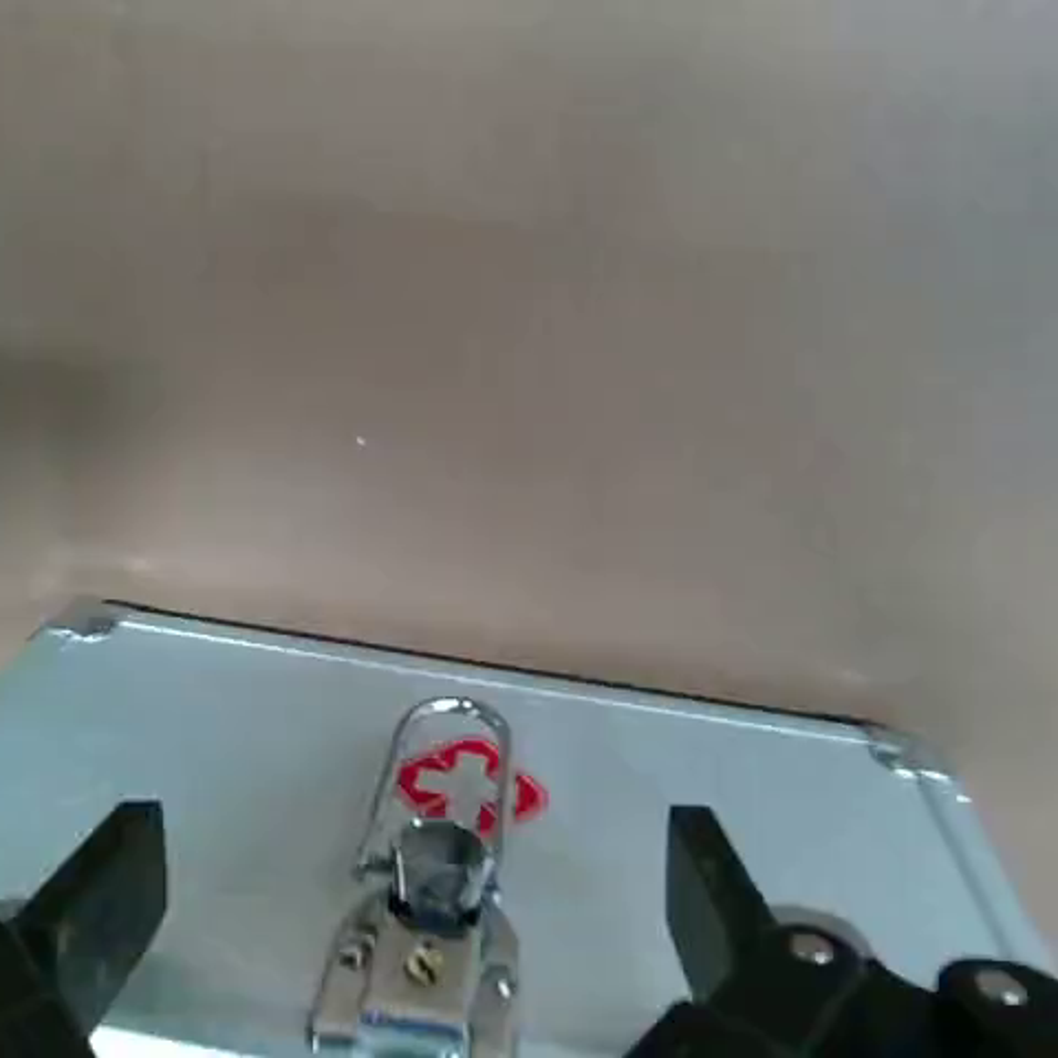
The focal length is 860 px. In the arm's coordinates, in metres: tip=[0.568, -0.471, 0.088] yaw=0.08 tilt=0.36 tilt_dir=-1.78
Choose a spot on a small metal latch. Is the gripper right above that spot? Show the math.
Small metal latch: at (422, 968)
Where the gripper would land: (421, 818)
Gap right in the picture ≈ 0.005 m
Gap up in the picture ≈ -0.005 m
Picture right, in the arm's axes = (cos(yaw), sin(yaw)) = (cos(0.08), sin(0.08)) = (0.997, 0.080)
Picture up, in the arm's axes = (-sin(yaw), cos(yaw)) = (-0.080, 0.997)
Move = gap right * picture right + gap up * picture up = 0.005 * (0.997, 0.080) + (-0.005) * (-0.080, 0.997) = (0.005, -0.005) m
New position = tip + move = (0.568, -0.471) + (0.005, -0.005) = (0.573, -0.476) m
Length of the move = sqrt(0.005^2 + (-0.005)^2) = 0.007 m
Lined up (within 0.02 m)? 0.007 < 0.02, so yes
